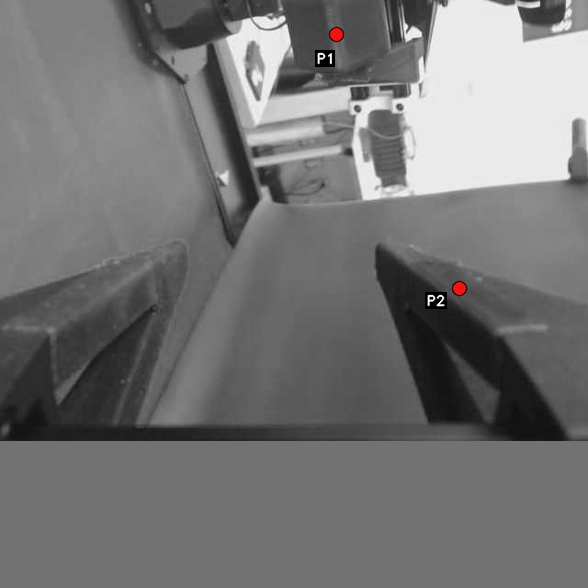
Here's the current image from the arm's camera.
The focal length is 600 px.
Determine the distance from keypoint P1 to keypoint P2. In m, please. 0.21 m
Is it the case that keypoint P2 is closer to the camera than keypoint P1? Yes
